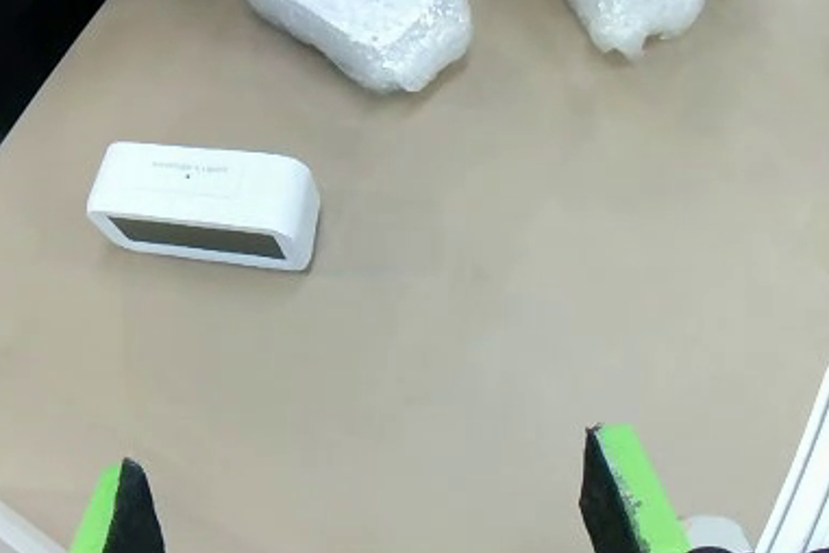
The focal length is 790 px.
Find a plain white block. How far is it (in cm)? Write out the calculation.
Pixel: (207, 205)
Opposite edges: (91, 189), (318, 217)
Size in the image = √((318 - 91)² + (217 - 189)²) = 229 px
Actual size ≈ 13.9 cm
Depth = focal length · actual size / size in the image = 790 · 13.9 / 229 = 48.0 cm
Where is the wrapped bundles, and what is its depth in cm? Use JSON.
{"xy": [353, 1], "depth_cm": 50.6}
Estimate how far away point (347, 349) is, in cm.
47.9
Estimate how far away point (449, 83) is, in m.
0.53
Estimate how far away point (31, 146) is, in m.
0.57
